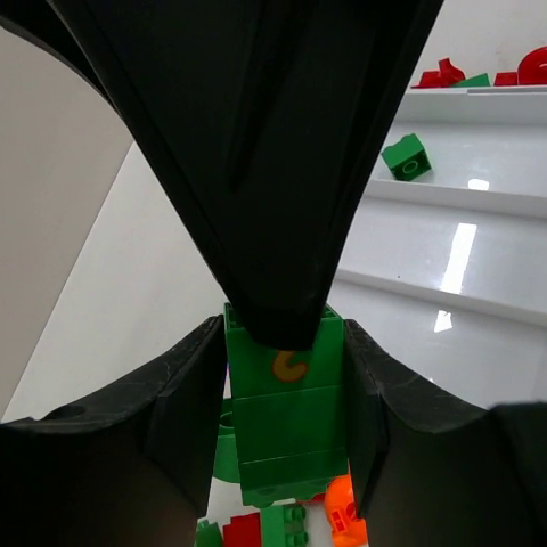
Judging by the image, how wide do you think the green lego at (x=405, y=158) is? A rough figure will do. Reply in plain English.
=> Something like 32 mm.
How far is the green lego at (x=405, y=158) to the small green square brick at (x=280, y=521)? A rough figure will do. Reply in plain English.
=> ~293 mm
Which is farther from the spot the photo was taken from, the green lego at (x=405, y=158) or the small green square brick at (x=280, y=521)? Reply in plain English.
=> The farther one is the green lego.
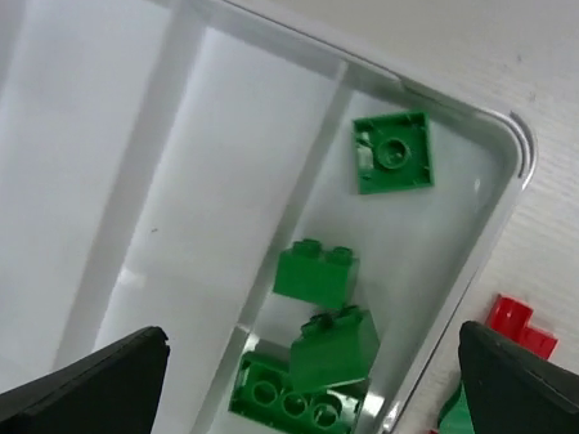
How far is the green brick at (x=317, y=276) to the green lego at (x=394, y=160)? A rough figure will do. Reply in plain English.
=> ~59 mm
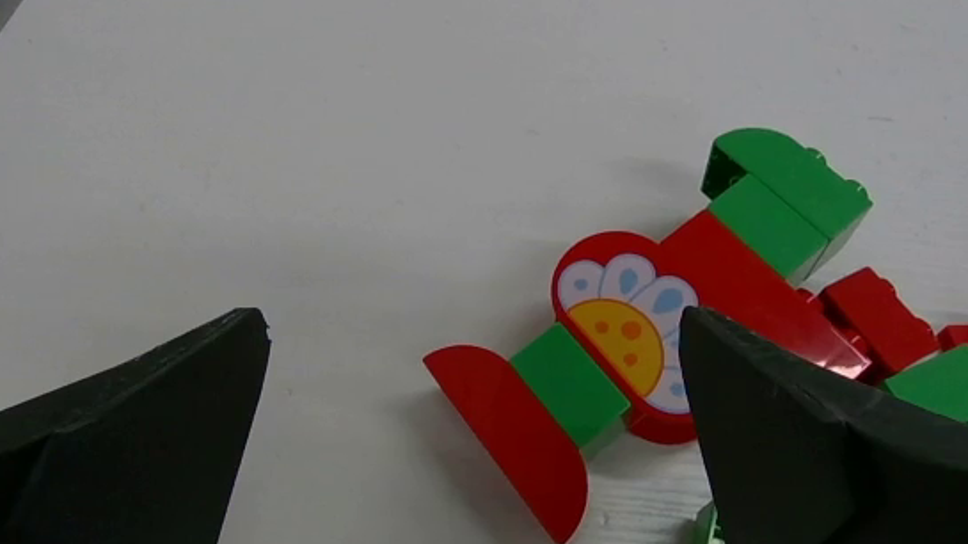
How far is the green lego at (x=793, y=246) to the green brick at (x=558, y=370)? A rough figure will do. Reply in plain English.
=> ~78 mm
